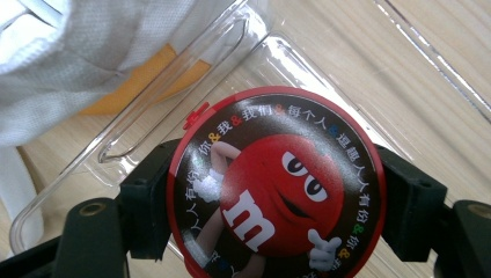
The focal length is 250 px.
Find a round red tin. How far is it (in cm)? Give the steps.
Position in the image: (277, 183)
Endpoints: (168, 181), (383, 181)
Apparent span = 383 - 168 = 215 px
Actual span ≈ 5.9 cm
Depth = focal length × actual span / apparent span = 250 × 5.9 / 215 = 6.9 cm
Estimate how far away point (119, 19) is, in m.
0.064
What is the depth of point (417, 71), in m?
0.176
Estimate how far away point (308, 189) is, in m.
0.067
